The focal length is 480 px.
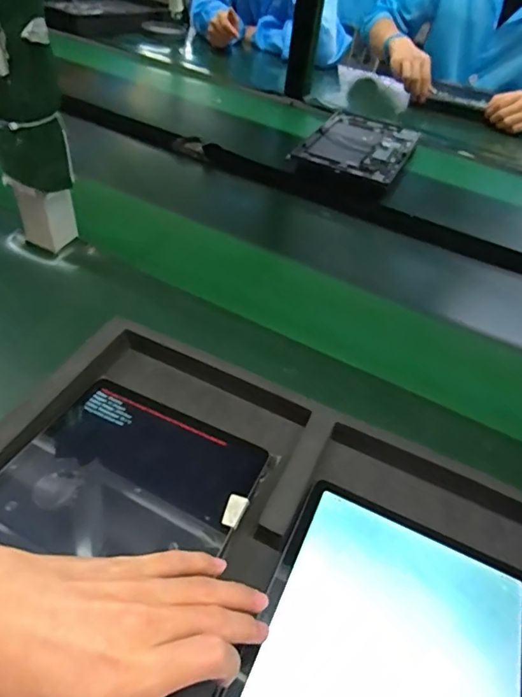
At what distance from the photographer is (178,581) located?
251mm

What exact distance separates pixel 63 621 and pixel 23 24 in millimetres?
439

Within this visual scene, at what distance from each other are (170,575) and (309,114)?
3.393 feet

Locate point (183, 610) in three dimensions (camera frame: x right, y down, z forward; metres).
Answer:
(-0.038, 0.129, 0.233)

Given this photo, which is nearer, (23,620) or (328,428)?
(23,620)

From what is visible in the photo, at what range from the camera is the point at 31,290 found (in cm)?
50.4

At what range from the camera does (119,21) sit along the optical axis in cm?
128.0

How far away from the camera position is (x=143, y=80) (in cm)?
122.6

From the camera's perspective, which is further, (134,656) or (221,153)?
(221,153)

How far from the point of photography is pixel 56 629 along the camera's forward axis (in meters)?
0.204

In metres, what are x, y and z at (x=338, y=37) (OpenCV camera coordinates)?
(0.195, -0.783, 1.198)

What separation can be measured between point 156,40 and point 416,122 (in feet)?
2.429

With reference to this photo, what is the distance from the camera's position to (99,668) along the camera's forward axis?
201 millimetres

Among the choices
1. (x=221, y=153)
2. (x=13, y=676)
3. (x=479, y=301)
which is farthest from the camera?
(x=221, y=153)

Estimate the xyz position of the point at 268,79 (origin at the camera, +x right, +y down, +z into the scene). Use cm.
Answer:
(2.0, -75.1, 132.7)

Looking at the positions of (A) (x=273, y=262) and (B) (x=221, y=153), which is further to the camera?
(B) (x=221, y=153)

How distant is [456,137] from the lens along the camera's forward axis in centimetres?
102.4

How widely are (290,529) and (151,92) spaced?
4.130 feet

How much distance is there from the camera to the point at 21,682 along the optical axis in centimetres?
19.6

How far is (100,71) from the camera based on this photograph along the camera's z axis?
1158mm

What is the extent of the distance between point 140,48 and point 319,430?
1.317 metres

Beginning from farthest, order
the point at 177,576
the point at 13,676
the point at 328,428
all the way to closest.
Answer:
the point at 328,428 → the point at 177,576 → the point at 13,676

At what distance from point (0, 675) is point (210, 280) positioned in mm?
473
